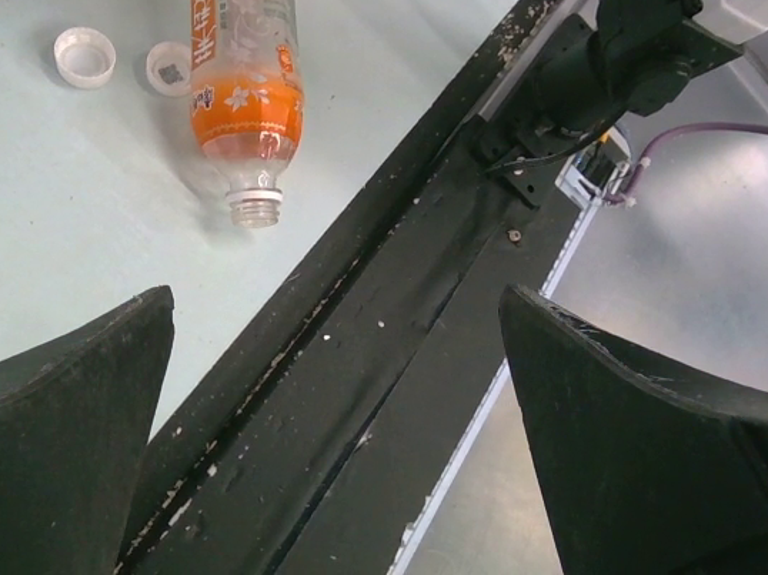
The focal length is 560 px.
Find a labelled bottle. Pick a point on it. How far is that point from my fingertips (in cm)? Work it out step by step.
Where the fingertips would meet: pixel (336, 303), depth ≈ 14.9 cm
Labelled bottle: pixel (247, 90), depth ≈ 28.8 cm
Forward = object depth - fingertip depth = 28.8 - 14.9 = 13.9 cm
Right of the fingertips ≈ -4.7 cm
Down from the fingertips ≈ -9.3 cm
Distance = √(forward² + right² + down²) = √(13.9² + (-4.7)² + (-9.3)²) = 17.4 cm
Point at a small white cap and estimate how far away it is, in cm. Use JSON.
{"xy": [83, 50], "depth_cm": 31.5}
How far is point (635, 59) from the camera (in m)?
0.345
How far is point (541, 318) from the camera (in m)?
0.121
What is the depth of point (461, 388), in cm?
36.5
